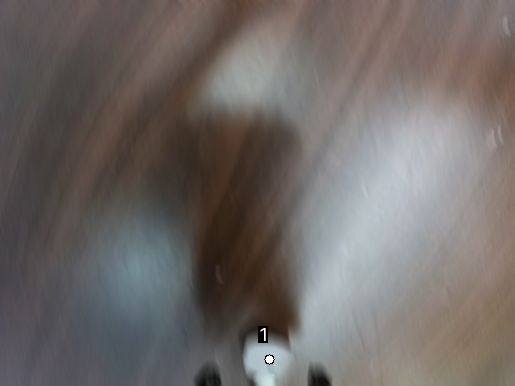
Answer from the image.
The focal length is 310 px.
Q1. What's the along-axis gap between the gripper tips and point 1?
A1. Roughly 0.8 cm.

